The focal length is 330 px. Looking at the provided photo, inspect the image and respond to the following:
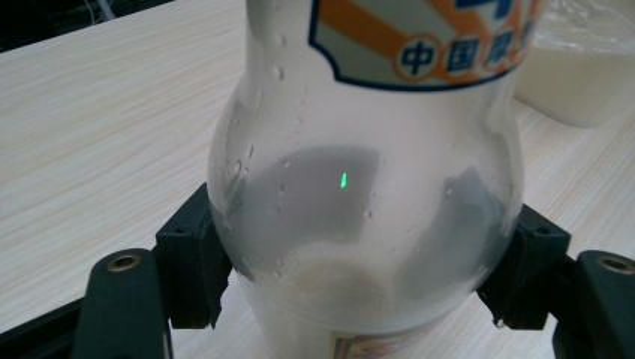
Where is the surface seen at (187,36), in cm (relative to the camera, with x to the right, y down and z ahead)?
(-13.7, -15.2, 34.2)

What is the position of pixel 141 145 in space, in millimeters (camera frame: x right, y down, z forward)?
(-131, -25, 240)

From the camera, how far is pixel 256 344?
0.156 metres

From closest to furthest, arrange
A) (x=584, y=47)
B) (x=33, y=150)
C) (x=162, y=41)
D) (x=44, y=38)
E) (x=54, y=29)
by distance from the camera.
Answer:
1. (x=584, y=47)
2. (x=33, y=150)
3. (x=162, y=41)
4. (x=44, y=38)
5. (x=54, y=29)

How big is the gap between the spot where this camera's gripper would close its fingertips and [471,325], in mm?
103

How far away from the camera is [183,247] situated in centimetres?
6.9

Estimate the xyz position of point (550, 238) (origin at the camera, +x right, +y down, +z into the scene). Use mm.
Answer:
(50, 13, 70)

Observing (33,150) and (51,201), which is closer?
(51,201)

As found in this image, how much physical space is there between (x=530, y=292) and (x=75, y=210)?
241 mm

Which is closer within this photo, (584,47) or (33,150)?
(584,47)

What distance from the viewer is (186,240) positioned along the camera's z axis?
6.9cm

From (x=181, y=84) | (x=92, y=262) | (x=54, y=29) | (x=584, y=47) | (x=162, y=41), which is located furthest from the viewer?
(x=54, y=29)

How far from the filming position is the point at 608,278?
6.1 cm

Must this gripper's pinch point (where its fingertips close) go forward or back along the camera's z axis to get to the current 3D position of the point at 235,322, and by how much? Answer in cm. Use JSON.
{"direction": "forward", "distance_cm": 4.9}

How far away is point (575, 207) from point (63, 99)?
0.397 metres

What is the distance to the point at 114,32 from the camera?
35.0cm

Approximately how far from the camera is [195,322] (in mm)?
74

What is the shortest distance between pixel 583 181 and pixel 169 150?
0.942 feet

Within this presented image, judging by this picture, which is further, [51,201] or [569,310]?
[51,201]

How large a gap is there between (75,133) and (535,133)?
35.2 cm

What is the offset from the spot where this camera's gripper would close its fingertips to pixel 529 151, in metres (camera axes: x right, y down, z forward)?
(0.143, -0.028, 0.119)

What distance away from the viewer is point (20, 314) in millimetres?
164

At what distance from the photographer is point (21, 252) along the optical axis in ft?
0.611

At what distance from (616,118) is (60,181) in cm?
41.4

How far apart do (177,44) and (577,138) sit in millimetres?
368

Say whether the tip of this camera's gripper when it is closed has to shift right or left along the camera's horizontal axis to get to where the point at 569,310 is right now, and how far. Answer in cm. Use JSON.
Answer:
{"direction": "right", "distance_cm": 4.3}

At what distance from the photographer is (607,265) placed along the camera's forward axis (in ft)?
0.214
